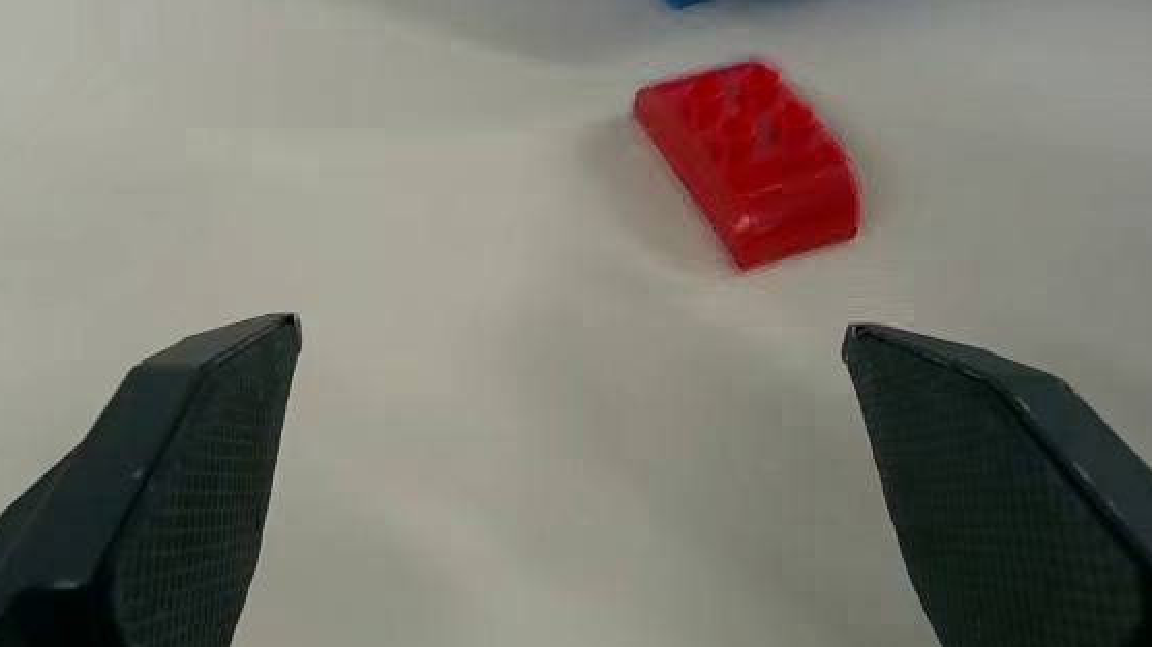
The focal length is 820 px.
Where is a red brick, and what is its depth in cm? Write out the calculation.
Location: (747, 160)
Opposite edges: (694, 199), (816, 114)
Span in pixels = √((816 − 694)² + (199 − 114)²) = 149 px
True span ≈ 3.3 cm
Depth = focal length × true span ÷ span in pixels = 820 × 3.3 ÷ 149 = 18.2 cm
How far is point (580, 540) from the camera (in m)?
0.125
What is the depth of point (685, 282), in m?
0.165
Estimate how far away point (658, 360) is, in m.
0.153
